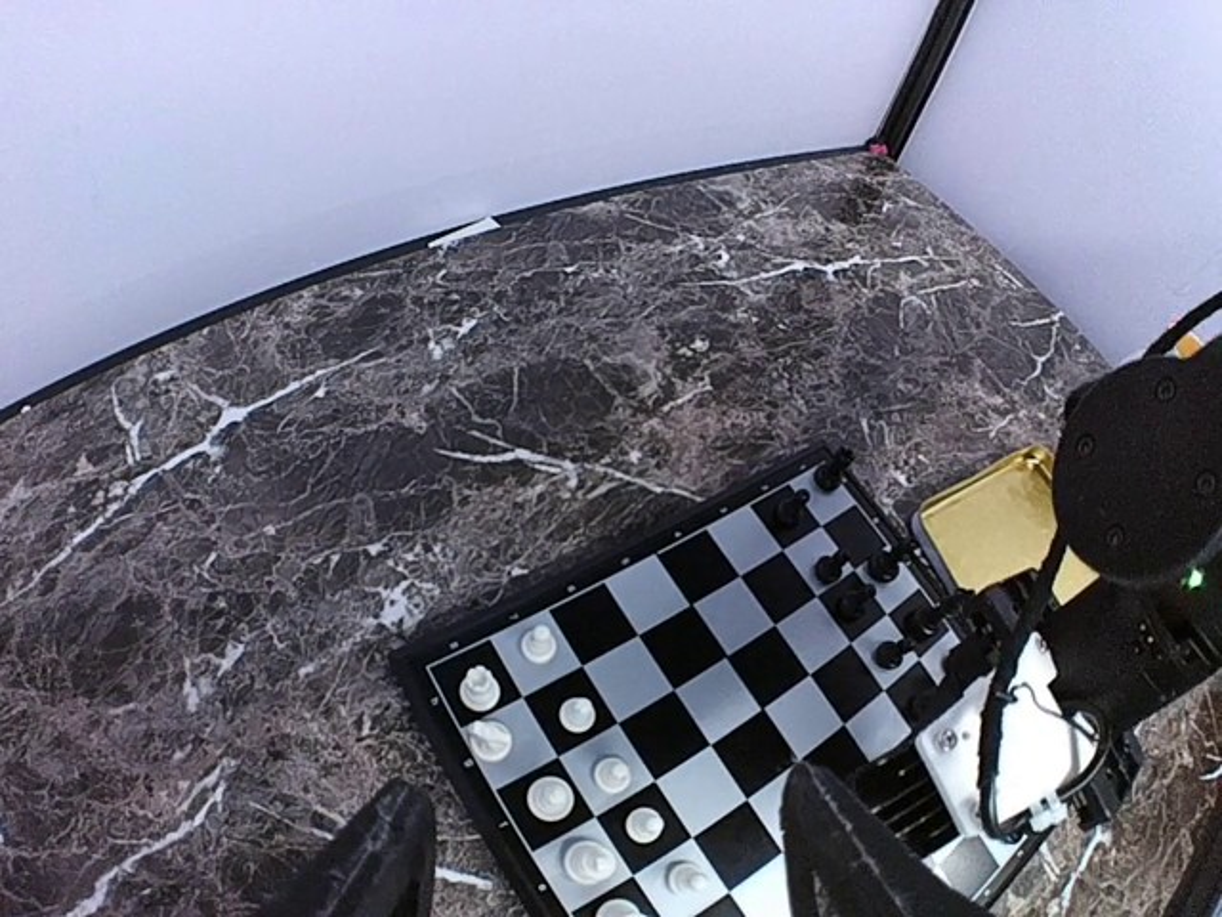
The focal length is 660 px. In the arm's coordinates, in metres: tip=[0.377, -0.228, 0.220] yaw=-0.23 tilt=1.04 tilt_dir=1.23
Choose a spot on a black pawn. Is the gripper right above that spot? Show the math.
Black pawn: pixel (829, 476)
Going straight down, the gripper lands at: (531, 843)
Offset right in the picture ≈ 0.166 m
Offset up in the picture ≈ 0.195 m
Picture right, in the arm's axes = (cos(yaw), sin(yaw)) = (cos(-0.23), sin(-0.23)) = (0.974, -0.228)
Picture up, in the arm's axes = (-sin(yaw), cos(yaw)) = (0.228, 0.974)
Move = offset right · picture right + offset up · picture up = 0.166 · (0.974, -0.228) + 0.195 · (0.228, 0.974) = (0.206, 0.152) m
Target = tip + move = (0.377, -0.228) + (0.206, 0.152) = (0.583, -0.076) m
Length of the move = √(0.206² + 0.152²) = 0.256 m
Lined up (within 0.02 m)? 0.256 ≥ 0.02, so no
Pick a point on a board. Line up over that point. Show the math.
Board: pixel (711, 654)
Going straight down, the gripper lands at: (531, 843)
Offset right in the picture ≈ 0.085 m
Offset up in the picture ≈ 0.091 m
Picture right, in the arm's axes = (cos(yaw), sin(yaw)) = (cos(-0.23), sin(-0.23)) = (0.974, -0.228)
Picture up, in the arm's axes = (-sin(yaw), cos(yaw)) = (0.228, 0.974)
Move = offset right · picture right + offset up · picture up = 0.085 · (0.974, -0.228) + 0.091 · (0.228, 0.974) = (0.104, 0.069) m
Target = tip + move = (0.377, -0.228) + (0.104, 0.069) = (0.481, -0.159) m
Length of the move = √(0.104² + 0.069²) = 0.125 m
Lined up before moving (within 0.02 m)? 0.125 ≥ 0.02, so no
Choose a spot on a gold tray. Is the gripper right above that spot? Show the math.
Gold tray: pixel (990, 526)
Going straight down, the gripper lands at: (531, 843)
Offset right in the picture ≈ 0.307 m
Offset up in the picture ≈ 0.181 m
Picture right, in the arm's axes = (cos(yaw), sin(yaw)) = (cos(-0.23), sin(-0.23)) = (0.974, -0.228)
Picture up, in the arm's axes = (-sin(yaw), cos(yaw)) = (0.228, 0.974)
Move = offset right · picture right + offset up · picture up = 0.307 · (0.974, -0.228) + 0.181 · (0.228, 0.974) = (0.340, 0.106) m
Target = tip + move = (0.377, -0.228) + (0.340, 0.106) = (0.717, -0.122) m
Length of the move = √(0.340² + 0.106²) = 0.356 m
Lined up (within 0.02 m)? 0.356 ≥ 0.02, so no
